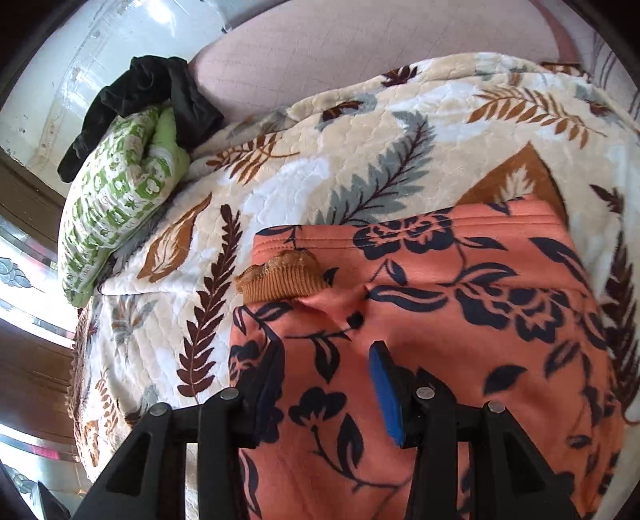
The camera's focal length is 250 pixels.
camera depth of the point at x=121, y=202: 27.5 centimetres
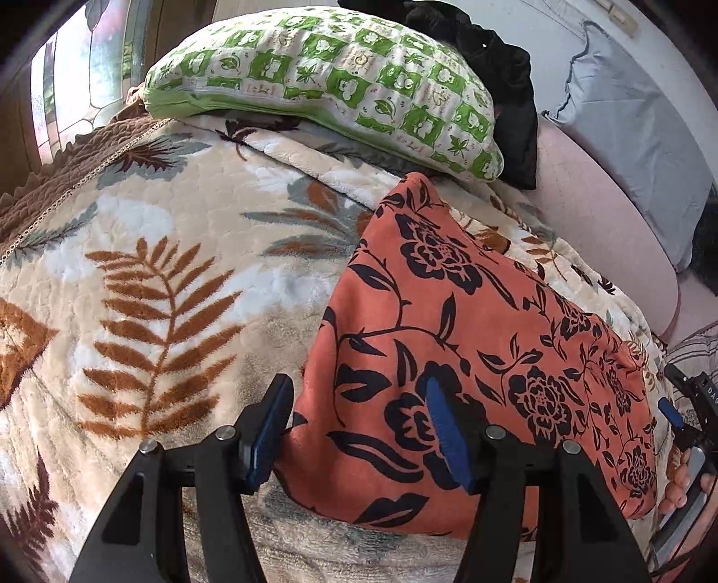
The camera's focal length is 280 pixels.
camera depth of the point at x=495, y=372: 16.6 centimetres
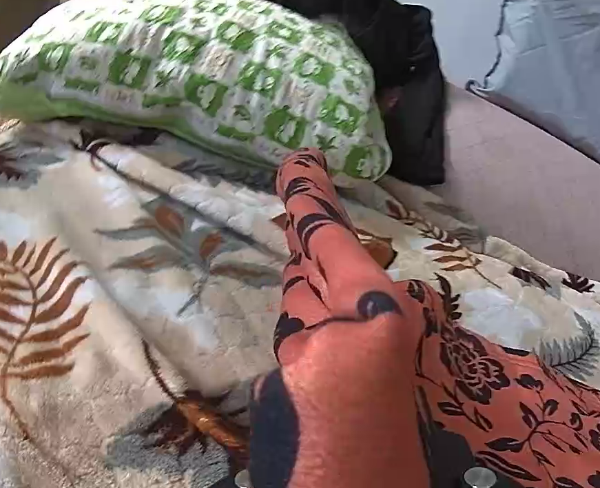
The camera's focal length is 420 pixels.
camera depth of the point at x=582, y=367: 38.3 centimetres
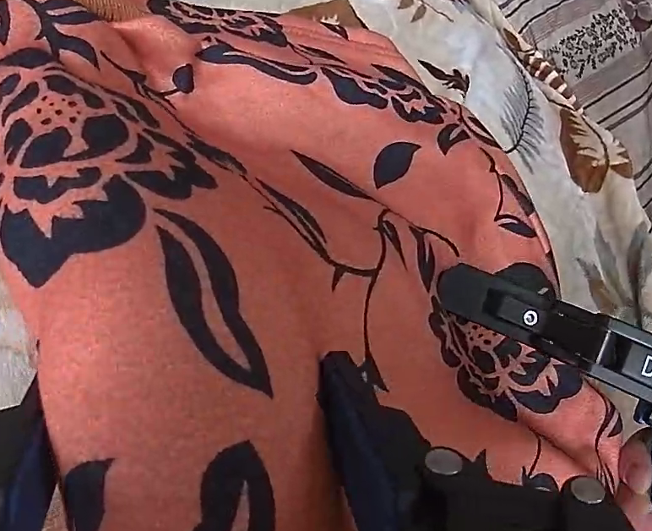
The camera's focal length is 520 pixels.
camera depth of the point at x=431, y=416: 14.4 centimetres
